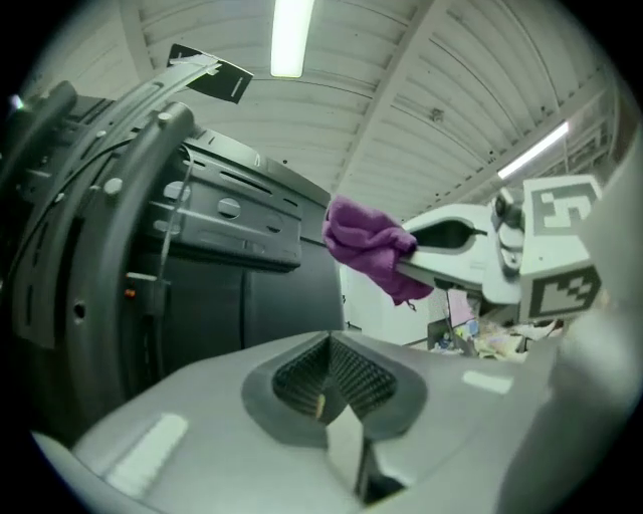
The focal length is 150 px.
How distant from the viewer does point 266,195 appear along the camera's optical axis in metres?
0.219

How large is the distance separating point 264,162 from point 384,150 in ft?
5.812

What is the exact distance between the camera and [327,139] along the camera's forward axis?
140.8 centimetres

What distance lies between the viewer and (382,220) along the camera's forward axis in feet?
0.457

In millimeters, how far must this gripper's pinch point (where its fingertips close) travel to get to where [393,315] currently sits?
4755

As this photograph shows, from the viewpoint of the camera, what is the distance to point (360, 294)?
451.9cm

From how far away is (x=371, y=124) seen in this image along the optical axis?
42.58 inches

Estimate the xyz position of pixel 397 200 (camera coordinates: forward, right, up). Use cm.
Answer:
(251.1, 133.2, 102.3)

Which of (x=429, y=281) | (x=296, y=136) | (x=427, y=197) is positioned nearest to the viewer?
(x=429, y=281)

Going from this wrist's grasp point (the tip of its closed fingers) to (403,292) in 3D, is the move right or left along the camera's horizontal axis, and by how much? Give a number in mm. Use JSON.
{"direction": "right", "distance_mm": 95}

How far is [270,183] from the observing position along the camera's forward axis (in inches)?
13.63

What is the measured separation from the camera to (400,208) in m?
2.754

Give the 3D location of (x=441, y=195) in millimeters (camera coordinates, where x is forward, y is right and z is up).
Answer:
(2246, 2138, 1116)

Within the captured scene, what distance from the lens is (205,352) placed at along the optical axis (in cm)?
16.8

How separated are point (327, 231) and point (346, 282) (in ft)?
15.850

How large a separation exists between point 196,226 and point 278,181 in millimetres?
279

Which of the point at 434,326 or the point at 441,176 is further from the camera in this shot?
the point at 441,176

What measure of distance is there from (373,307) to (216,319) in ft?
14.973

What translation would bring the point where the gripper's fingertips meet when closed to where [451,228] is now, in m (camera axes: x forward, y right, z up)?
(0.018, 0.124, 0.082)

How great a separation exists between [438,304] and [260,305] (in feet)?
17.130

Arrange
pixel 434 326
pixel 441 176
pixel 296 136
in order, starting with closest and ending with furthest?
pixel 434 326
pixel 296 136
pixel 441 176

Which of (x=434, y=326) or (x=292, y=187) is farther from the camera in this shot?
(x=434, y=326)

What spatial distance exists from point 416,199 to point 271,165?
285.8 cm

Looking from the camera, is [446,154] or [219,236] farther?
[446,154]

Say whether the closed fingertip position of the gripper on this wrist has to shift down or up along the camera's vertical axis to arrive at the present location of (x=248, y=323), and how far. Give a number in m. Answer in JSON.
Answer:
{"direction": "down", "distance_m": 0.062}

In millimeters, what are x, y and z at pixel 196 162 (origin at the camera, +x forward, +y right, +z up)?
(144, -167, 124)

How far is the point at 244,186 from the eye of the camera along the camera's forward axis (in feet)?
0.632
